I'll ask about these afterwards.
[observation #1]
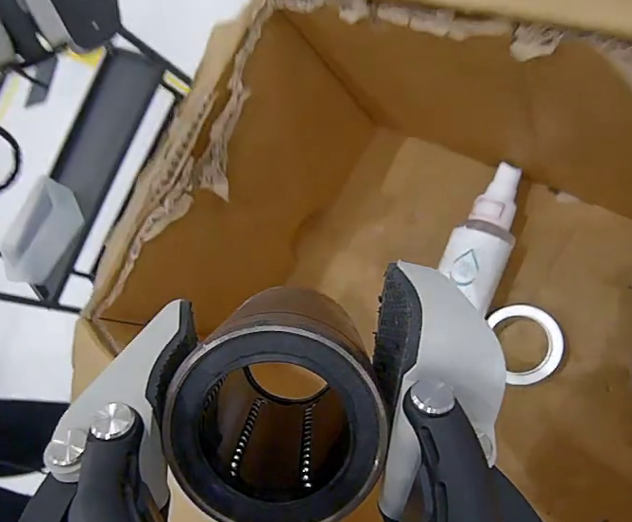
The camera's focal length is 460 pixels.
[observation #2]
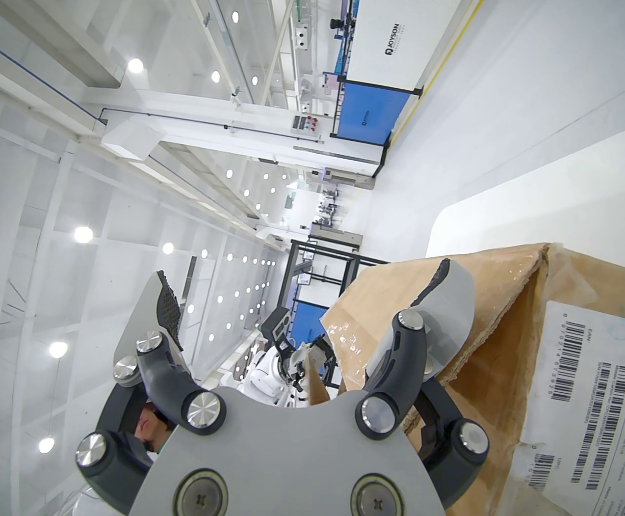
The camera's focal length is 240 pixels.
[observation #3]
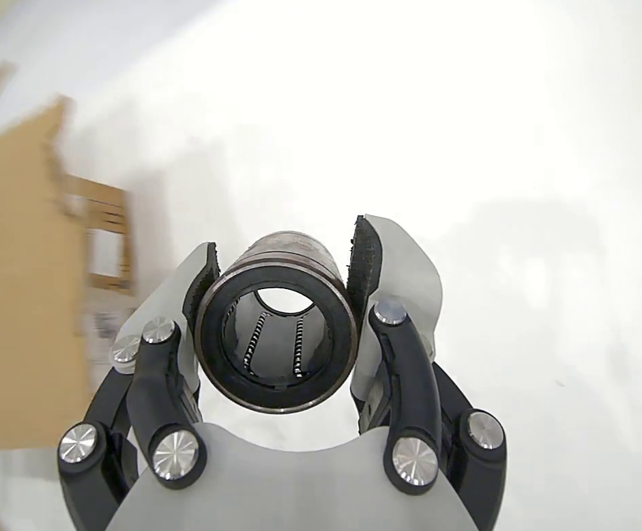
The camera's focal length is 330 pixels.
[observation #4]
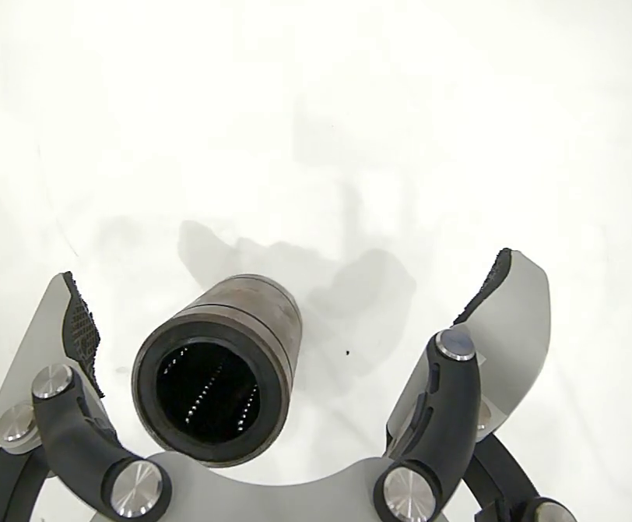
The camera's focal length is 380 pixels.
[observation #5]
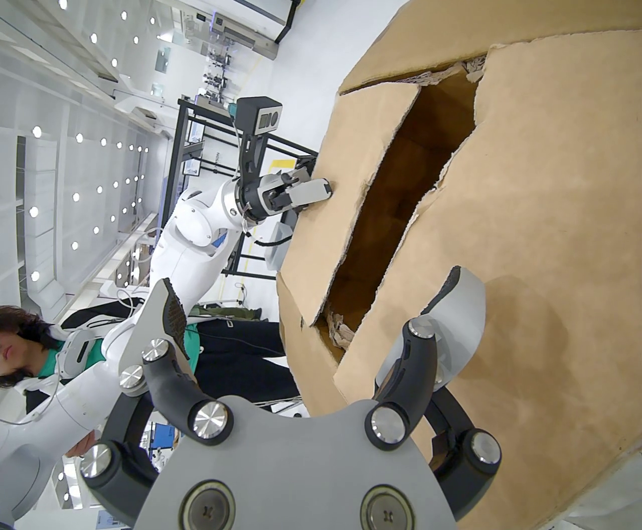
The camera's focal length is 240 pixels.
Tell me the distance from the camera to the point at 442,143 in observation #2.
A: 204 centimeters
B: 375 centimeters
A
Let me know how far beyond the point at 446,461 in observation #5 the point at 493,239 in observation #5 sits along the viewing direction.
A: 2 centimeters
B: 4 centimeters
B
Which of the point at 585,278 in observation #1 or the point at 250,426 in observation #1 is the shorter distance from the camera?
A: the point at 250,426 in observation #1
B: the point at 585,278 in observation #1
A
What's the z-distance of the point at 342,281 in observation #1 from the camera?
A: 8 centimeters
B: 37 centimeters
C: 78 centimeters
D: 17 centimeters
B
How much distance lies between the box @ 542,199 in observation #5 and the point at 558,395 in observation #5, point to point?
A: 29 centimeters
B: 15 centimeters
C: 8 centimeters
C
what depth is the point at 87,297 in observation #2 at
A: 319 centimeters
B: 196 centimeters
A
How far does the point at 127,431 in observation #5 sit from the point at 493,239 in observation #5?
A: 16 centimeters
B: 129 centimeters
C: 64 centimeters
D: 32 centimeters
A
